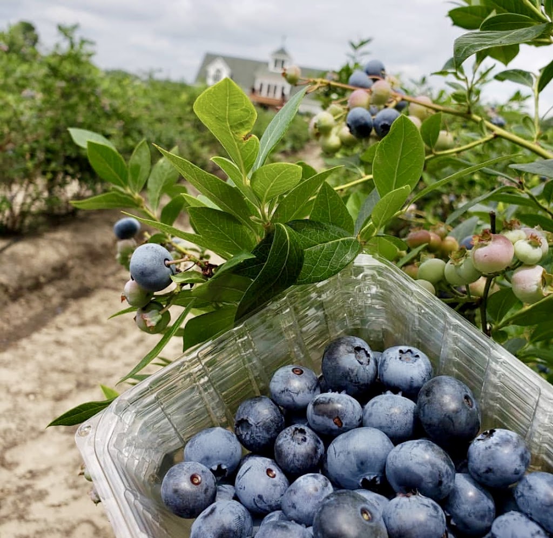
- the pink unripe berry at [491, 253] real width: 13 millimeters
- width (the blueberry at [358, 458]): 18 millimeters
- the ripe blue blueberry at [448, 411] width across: 16 millimeters
